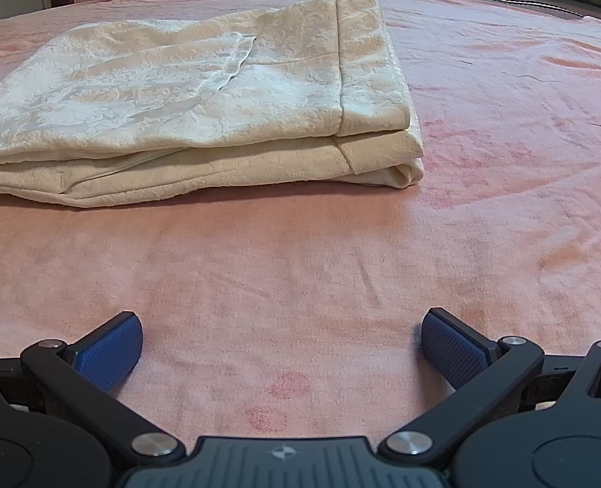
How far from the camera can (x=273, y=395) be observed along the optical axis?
13.5 centimetres

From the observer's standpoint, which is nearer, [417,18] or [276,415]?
[276,415]

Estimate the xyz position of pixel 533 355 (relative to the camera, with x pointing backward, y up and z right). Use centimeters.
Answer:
(-7.9, -2.3, 4.8)

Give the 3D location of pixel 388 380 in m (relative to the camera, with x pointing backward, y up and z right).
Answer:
(-0.139, -0.046, 0.029)

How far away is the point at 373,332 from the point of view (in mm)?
155

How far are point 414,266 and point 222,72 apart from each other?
178 millimetres

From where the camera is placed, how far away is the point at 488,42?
16.91 inches

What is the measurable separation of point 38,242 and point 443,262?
18.6cm

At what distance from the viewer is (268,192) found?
21.4 cm

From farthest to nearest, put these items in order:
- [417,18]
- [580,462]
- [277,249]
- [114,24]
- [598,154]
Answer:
[417,18] → [114,24] → [598,154] → [277,249] → [580,462]

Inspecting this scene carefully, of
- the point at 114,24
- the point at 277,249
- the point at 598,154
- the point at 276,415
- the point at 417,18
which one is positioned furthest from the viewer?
the point at 417,18

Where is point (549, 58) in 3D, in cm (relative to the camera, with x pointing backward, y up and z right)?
(-40.3, 20.5, 28.6)

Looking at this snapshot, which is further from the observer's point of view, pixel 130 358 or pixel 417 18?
pixel 417 18

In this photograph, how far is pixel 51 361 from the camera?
2.99 inches

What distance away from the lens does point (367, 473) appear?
52 mm

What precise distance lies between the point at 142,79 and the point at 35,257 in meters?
0.143

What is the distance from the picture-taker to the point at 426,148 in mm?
249

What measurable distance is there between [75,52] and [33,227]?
7.76 inches

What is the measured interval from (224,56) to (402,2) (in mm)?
426

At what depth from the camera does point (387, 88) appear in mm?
220

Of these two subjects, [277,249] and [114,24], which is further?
[114,24]

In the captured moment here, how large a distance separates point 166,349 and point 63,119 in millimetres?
148

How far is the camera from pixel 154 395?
13.3 centimetres
